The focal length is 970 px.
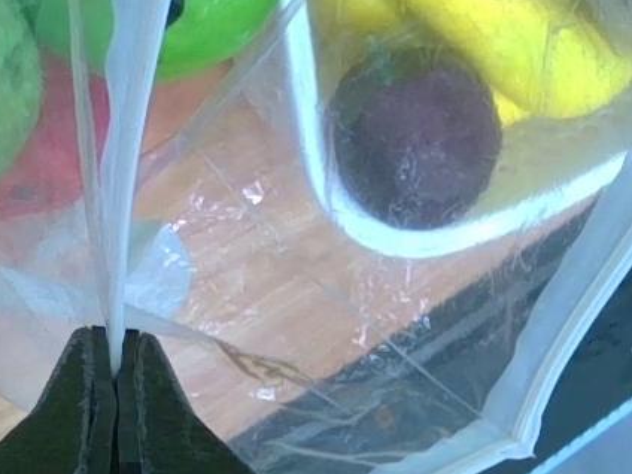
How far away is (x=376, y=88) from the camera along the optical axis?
0.748 ft

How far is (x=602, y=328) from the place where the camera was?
0.616m

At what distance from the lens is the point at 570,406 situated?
2.056 feet

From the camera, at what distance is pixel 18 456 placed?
0.295 ft

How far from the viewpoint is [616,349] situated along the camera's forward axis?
0.632m

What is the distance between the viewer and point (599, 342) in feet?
2.033

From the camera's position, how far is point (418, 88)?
0.226m

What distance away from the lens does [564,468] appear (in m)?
0.652
